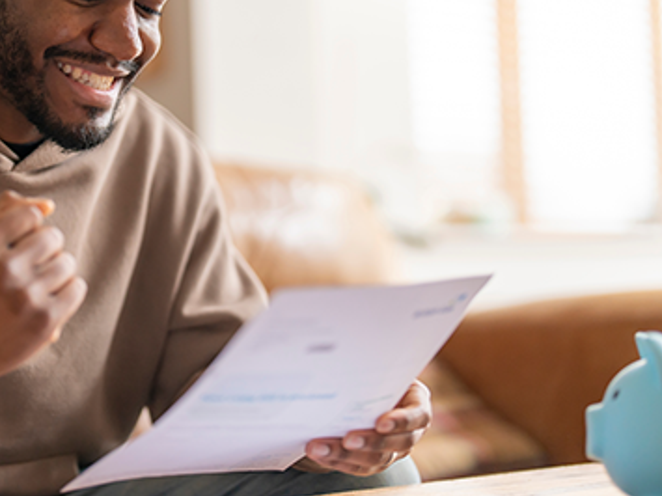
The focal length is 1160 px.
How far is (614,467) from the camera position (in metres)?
0.78

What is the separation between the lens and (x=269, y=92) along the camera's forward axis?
8.83 ft

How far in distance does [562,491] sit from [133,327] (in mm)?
528

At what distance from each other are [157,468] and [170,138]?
65cm

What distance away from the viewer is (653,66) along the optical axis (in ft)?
13.8

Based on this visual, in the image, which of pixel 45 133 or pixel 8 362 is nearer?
pixel 8 362

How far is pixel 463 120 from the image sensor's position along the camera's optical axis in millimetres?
3671

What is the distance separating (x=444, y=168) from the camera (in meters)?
3.64

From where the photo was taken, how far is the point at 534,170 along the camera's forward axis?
3.85 metres

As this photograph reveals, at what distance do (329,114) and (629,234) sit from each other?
4.00ft

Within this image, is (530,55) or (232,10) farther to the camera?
(530,55)

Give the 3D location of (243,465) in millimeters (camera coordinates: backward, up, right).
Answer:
(-897, -167, -68)

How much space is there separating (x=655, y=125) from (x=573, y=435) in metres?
2.56

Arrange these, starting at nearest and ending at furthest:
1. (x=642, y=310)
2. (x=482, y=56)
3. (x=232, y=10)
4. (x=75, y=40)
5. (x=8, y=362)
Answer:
1. (x=8, y=362)
2. (x=75, y=40)
3. (x=642, y=310)
4. (x=232, y=10)
5. (x=482, y=56)

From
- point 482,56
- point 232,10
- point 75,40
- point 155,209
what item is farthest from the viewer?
point 482,56

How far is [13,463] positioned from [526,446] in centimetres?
101

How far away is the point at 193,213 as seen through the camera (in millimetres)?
1331

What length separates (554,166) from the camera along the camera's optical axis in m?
3.91

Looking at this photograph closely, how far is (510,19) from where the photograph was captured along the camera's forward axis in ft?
12.4

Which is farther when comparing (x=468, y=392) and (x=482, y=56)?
(x=482, y=56)

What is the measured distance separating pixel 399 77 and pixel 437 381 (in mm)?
1218

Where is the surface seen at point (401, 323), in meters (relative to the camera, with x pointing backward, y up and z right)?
(-0.74, -0.05, 0.04)

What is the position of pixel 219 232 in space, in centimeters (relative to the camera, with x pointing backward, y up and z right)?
(-135, 2, -13)
